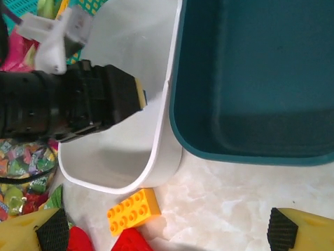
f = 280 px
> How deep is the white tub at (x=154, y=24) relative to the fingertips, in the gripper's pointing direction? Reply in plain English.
The gripper's remaining advance to be level with the white tub at (x=154, y=24) is 33.5 centimeters.
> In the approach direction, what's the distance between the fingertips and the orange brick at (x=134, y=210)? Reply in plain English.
Along where the gripper points, the separation between its tips and the orange brick at (x=134, y=210) is 16.8 centimeters.
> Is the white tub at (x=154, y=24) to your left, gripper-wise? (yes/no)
yes
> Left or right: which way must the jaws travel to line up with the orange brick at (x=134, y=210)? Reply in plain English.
With the gripper as reference, the orange brick at (x=134, y=210) sits to the left.
